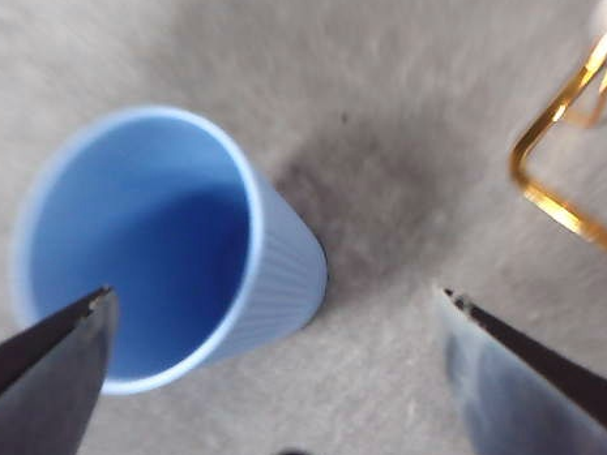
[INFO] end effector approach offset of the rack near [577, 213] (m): 0.090
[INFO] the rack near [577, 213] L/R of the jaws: right
